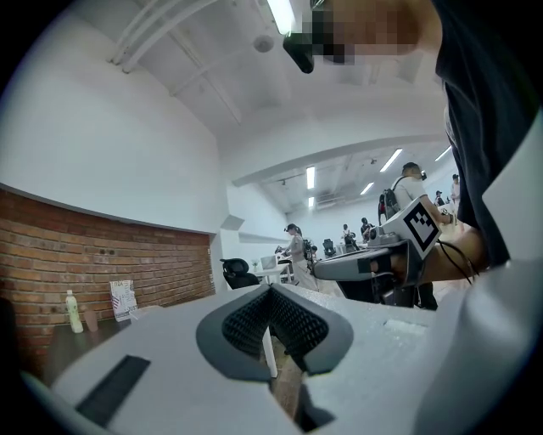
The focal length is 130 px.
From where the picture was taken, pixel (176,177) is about 1.11 m away.
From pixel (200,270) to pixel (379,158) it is 5.07 m.
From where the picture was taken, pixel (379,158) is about 3.03 m away.
